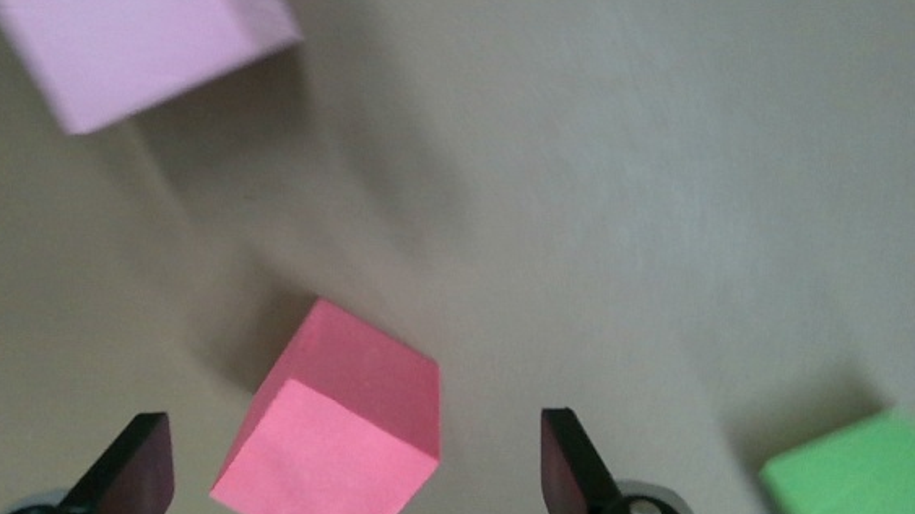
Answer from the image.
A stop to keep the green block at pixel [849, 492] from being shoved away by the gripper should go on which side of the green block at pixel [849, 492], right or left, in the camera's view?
Right
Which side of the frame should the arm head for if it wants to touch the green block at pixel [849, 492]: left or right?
Right
